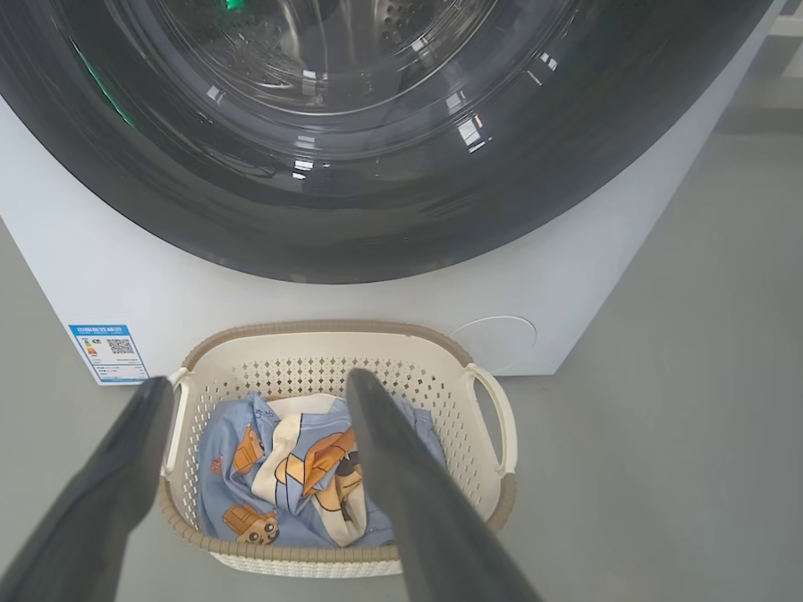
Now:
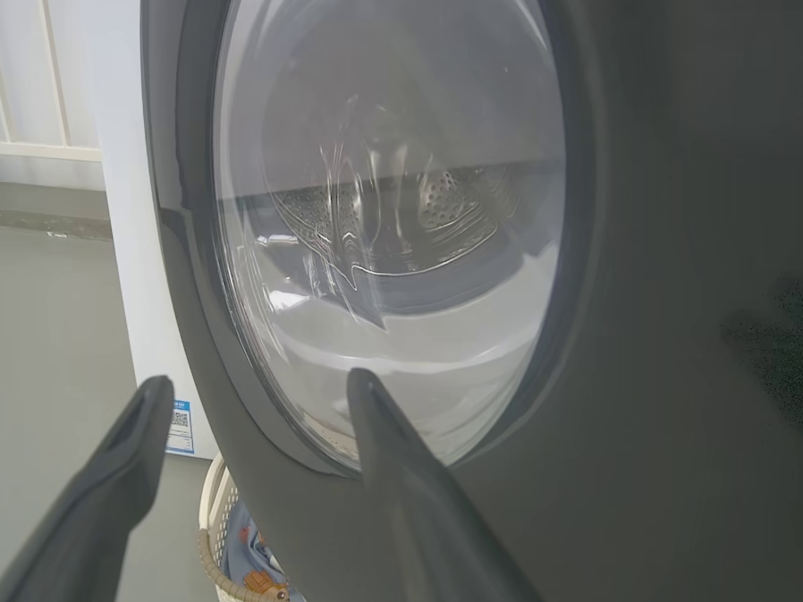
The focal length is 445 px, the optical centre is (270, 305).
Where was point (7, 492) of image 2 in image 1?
out of view
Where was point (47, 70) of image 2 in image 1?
out of view
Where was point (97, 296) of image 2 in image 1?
hidden
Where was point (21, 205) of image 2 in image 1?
out of view
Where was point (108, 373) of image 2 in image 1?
[45, 305]
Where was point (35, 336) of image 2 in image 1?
out of view
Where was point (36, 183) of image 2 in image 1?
out of view
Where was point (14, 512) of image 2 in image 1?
out of view
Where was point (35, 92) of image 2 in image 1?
out of view
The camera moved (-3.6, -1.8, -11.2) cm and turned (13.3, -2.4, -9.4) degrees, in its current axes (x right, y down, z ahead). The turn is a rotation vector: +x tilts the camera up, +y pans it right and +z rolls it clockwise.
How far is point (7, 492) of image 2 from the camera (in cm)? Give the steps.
Same point in image 1: out of view, so can't triangulate
Depth by eye ~ 58.7 cm
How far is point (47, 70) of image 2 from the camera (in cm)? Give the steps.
Same point in image 1: out of view, so can't triangulate
Depth by eye ~ 104.3 cm
